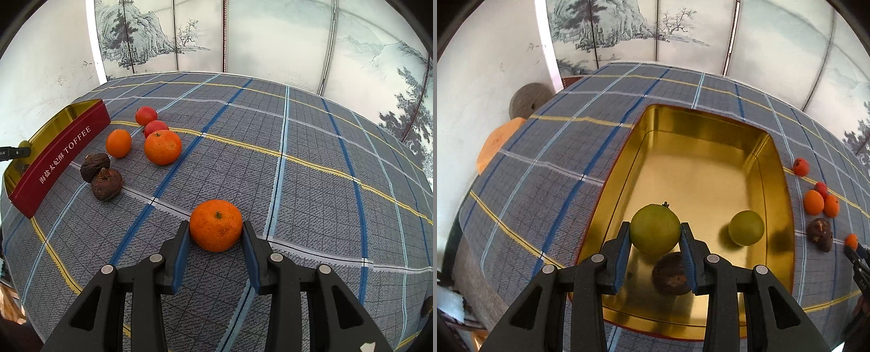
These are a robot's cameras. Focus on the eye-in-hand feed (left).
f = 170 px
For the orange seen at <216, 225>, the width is 3.6 cm.
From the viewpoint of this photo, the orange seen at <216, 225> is 10.4 cm away.
